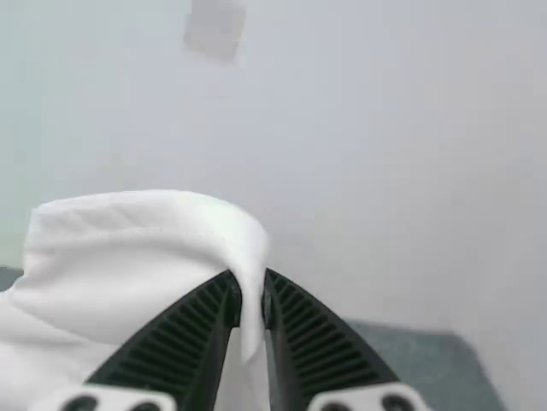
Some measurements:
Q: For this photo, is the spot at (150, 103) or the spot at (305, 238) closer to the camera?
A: the spot at (150, 103)
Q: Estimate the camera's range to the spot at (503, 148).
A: approximately 20.3 in
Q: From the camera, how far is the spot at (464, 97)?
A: approximately 19.0 in
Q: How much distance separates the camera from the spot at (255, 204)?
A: approximately 21.2 in
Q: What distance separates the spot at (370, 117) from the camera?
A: approximately 19.6 in
